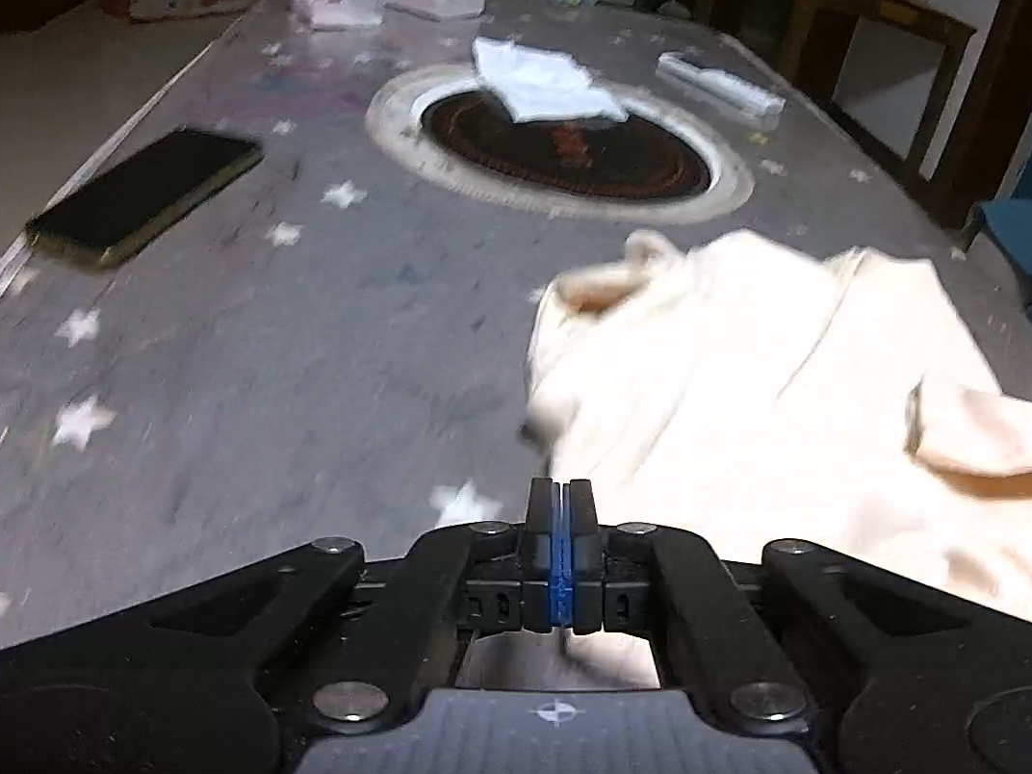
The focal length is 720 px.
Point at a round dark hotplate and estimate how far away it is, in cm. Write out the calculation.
Location: (632, 159)
Opposite edges: (423, 129), (709, 167)
Size in pixels = √((709 − 423)² + (167 − 129)²) = 289 px
Actual size ≈ 23.5 cm
Distance from the camera = focal length × actual size / size in pixels = 720 × 23.5 / 289 = 58.5 cm
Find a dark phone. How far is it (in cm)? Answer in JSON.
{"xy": [124, 207], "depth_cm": 34.4}
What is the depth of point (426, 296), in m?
0.349
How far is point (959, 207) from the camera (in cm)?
240.9
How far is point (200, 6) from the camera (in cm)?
285.5
